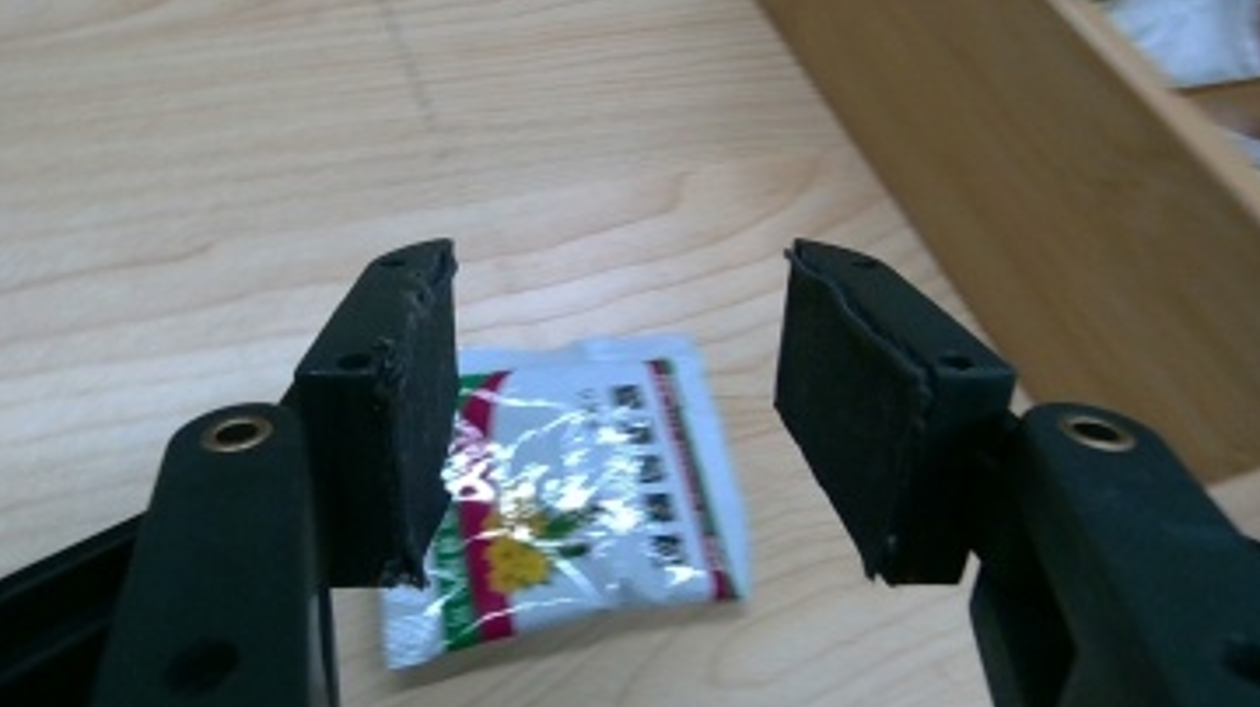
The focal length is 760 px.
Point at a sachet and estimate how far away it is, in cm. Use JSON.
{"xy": [582, 495], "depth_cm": 16.0}
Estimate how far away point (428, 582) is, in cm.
14.8
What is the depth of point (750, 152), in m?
0.241
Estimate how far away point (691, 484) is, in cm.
16.9
